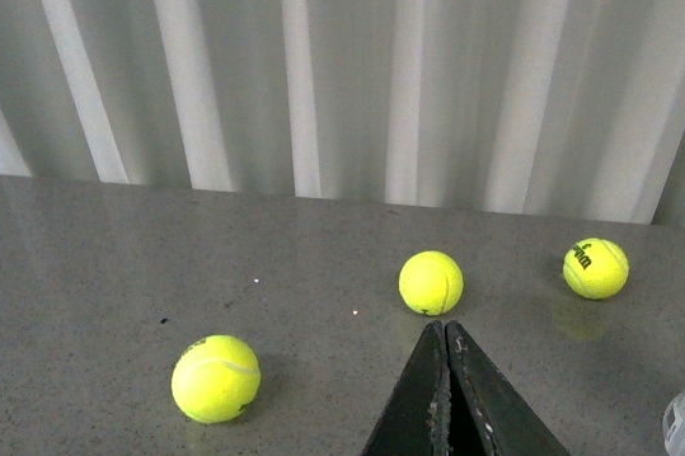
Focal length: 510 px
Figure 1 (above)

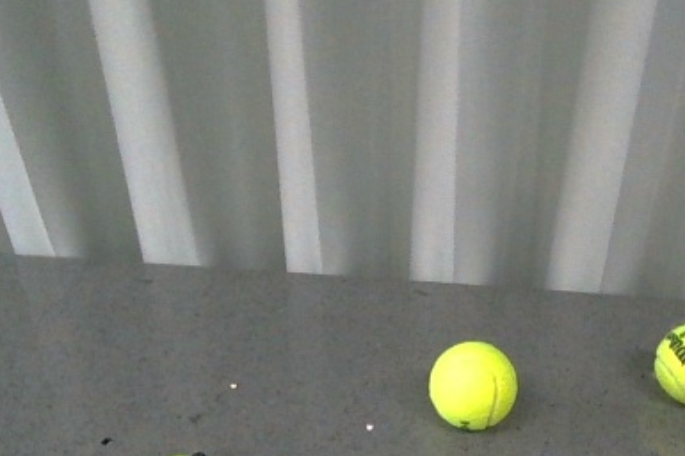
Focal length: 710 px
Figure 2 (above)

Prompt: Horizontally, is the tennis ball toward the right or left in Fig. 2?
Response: Right

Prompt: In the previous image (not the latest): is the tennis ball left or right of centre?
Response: Left

